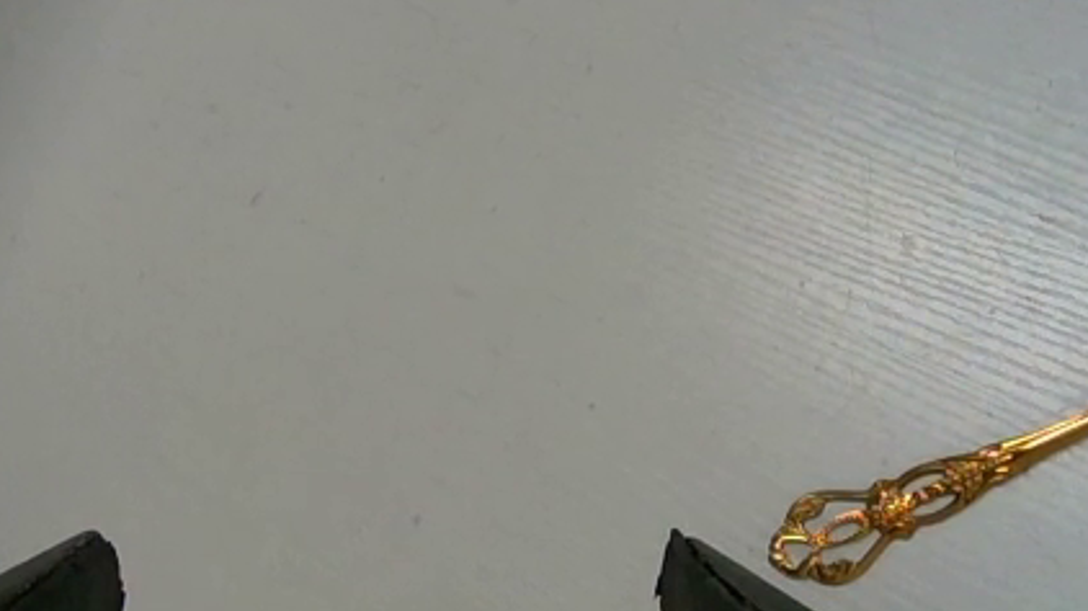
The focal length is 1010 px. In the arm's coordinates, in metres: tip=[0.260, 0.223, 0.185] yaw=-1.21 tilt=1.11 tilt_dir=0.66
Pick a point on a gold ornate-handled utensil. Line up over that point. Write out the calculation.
Gold ornate-handled utensil: at (895, 509)
Spot straight below the gripper: (699, 575)
Error right in the picture ~ 0.054 m
Error up in the picture ~ 0.018 m
Picture right, in the arm's axes = (cos(yaw), sin(yaw)) = (cos(-1.21), sin(-1.21)) = (0.353, -0.936)
Picture up, in the arm's axes = (-sin(yaw), cos(yaw)) = (0.936, 0.353)
Move = error right * picture right + error up * picture up = 0.054 * (0.353, -0.936) + 0.018 * (0.936, 0.353) = (0.036, -0.044) m
Goal = tip + move = (0.260, 0.223) + (0.036, -0.044) = (0.296, 0.179) m
Length of the move = sqrt(0.036**2 + (-0.044)**2) = 0.057 m
Lined up already (within 0.02 m)? 0.057 >= 0.02, so no
